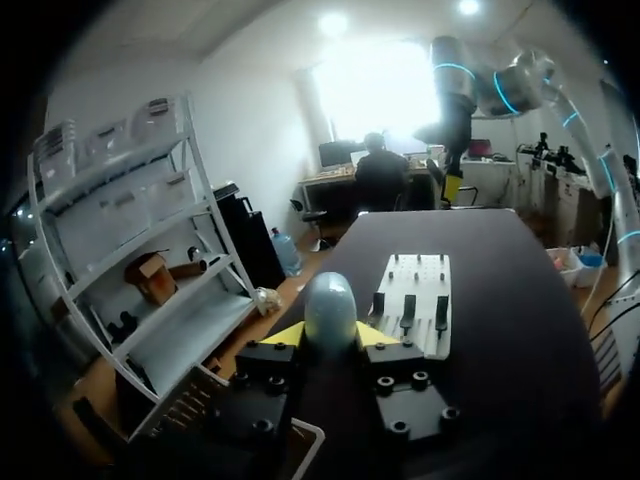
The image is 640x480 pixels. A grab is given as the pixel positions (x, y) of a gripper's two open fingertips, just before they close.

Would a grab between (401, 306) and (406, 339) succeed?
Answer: Yes

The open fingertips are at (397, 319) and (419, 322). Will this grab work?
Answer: Yes

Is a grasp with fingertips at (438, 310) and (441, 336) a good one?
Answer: No

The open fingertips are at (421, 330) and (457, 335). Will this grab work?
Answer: Yes

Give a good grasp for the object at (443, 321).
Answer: [[429, 321], [451, 322]]

